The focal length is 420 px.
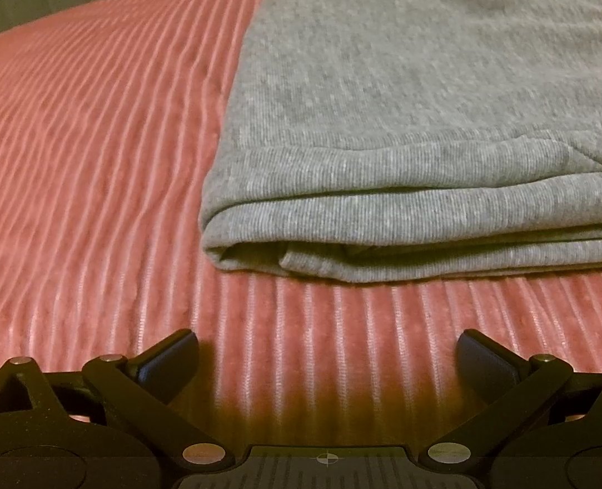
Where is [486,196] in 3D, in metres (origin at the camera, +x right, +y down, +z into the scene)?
(0.067, -0.017, 0.139)

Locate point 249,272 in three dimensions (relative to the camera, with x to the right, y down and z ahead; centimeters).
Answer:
(-2.2, 1.2, 18.1)

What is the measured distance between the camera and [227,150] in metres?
0.162

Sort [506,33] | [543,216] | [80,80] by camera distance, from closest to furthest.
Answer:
[543,216] < [506,33] < [80,80]

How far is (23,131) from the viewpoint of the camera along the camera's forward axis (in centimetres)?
25.3

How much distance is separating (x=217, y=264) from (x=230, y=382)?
1.99 inches

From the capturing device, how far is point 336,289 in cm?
17.4

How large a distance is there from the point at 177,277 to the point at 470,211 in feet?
0.405

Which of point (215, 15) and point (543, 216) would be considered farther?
point (215, 15)

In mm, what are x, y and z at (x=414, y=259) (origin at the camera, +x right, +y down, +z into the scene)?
(46, 6, 167)

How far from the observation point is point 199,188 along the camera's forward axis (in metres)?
0.204

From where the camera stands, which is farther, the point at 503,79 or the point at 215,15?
the point at 215,15

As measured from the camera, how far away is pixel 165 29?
12.51 inches

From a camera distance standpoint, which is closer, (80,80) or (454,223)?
(454,223)

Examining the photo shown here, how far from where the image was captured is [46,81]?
292 mm

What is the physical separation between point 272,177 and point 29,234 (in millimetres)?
150

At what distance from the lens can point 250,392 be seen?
15.1 centimetres

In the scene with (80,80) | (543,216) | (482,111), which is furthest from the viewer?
(80,80)

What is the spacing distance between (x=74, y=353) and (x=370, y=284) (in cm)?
13.1

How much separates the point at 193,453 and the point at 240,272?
0.393 feet

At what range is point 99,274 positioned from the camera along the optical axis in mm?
180

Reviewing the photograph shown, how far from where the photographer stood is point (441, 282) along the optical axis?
170mm

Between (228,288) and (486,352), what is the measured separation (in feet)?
0.353
